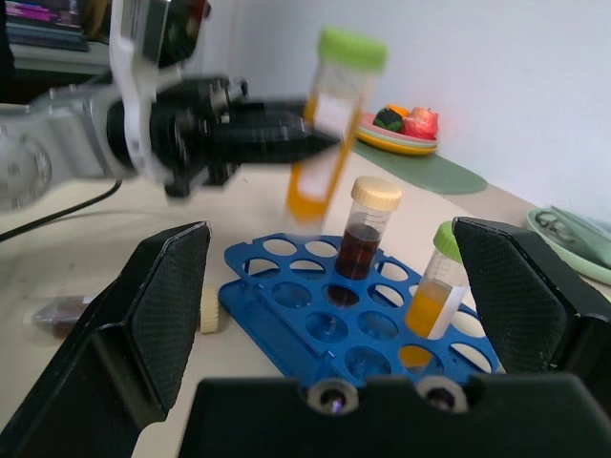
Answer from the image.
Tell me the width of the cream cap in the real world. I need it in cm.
Around 3.2 cm, I'd say.
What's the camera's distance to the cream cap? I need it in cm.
That's 24.8 cm.
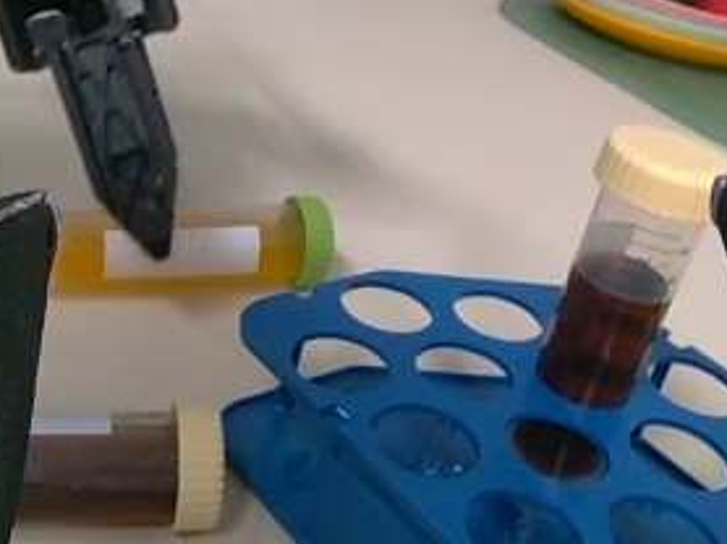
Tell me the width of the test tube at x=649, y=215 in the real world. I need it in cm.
Around 2.5 cm, I'd say.
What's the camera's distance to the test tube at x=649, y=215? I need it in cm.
That's 25.3 cm.
